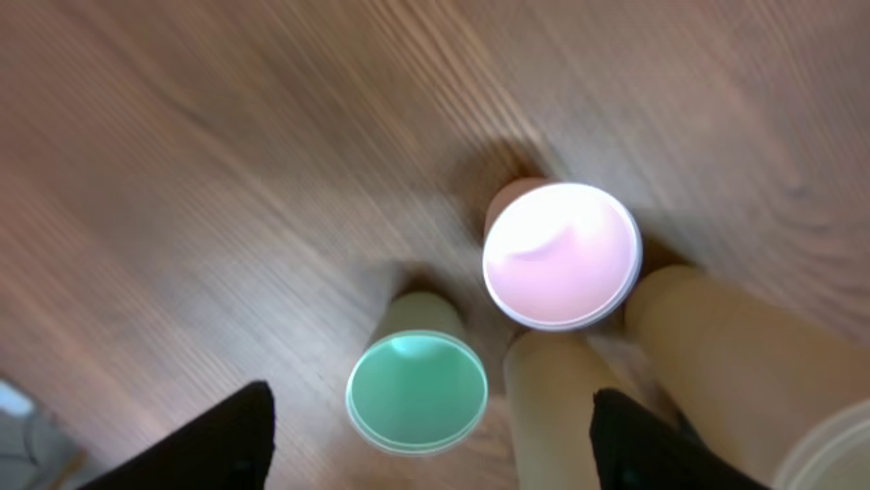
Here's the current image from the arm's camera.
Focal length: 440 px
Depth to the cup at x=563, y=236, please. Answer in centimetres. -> 24.0 cm
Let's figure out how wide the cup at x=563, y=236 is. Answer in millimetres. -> 76 mm
